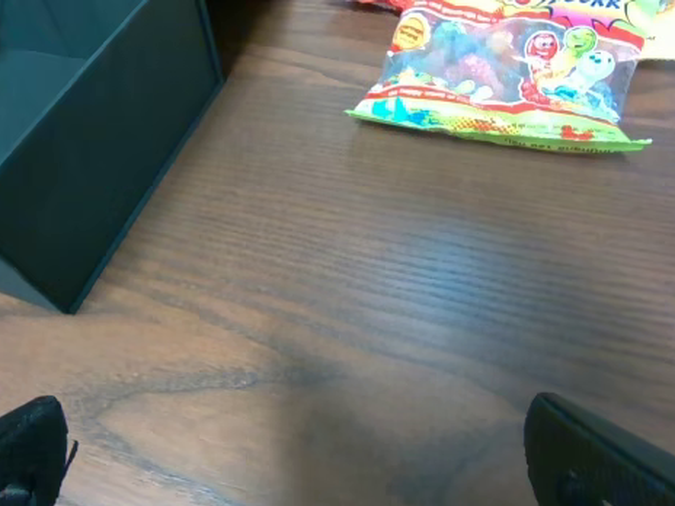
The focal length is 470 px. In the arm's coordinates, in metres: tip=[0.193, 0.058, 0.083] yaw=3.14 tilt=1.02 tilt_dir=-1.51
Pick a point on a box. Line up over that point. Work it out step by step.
Box: pixel (16, 106)
Spot straight below the gripper: (316, 497)
Gap right in the picture: about -0.188 m
Gap up in the picture: about 0.229 m
Picture right, in the arm's axes = (cos(yaw), sin(yaw)) = (cos(3.14), sin(3.14)) = (-1.000, 0.002)
Picture up, in the arm's axes = (-sin(yaw), cos(yaw)) = (-0.002, -1.000)
Move = gap right * picture right + gap up * picture up = -0.188 * (-1.000, 0.002) + 0.229 * (-0.002, -1.000) = (0.188, -0.229) m
Goal = tip + move = (0.193, 0.058) + (0.188, -0.229) = (0.381, -0.171) m
Distance to move = sqrt(0.188^2 + (-0.229)^2) = 0.296 m
Lined up to begin with (within 0.02 m)? 0.296 >= 0.02, so no
